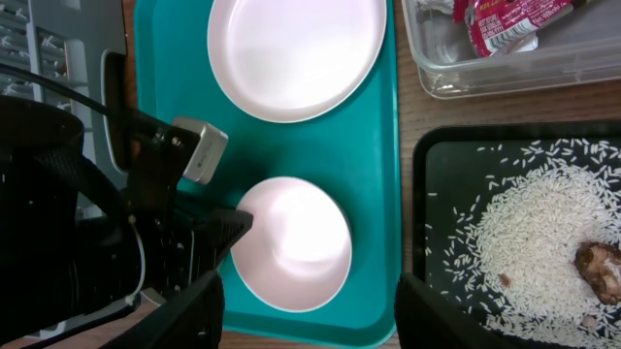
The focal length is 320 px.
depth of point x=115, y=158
~38.1 cm
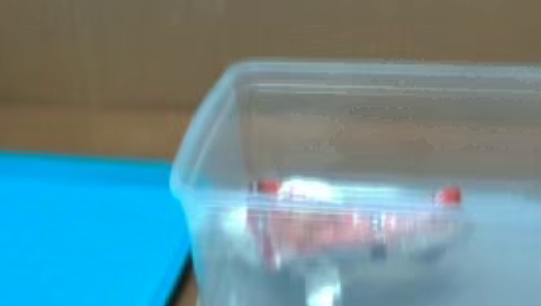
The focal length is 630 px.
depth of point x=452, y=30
~57.7 cm
